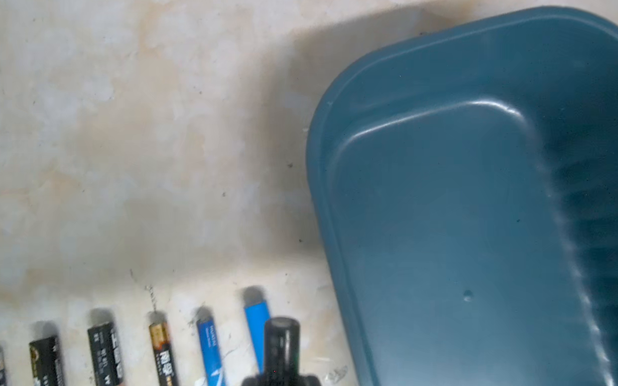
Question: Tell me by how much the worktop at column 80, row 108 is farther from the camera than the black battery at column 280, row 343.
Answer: The worktop at column 80, row 108 is farther by 12.2 centimetres.

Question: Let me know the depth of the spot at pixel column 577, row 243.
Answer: About 20.9 centimetres from the camera.

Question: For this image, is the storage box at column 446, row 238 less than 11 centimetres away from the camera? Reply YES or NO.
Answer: NO

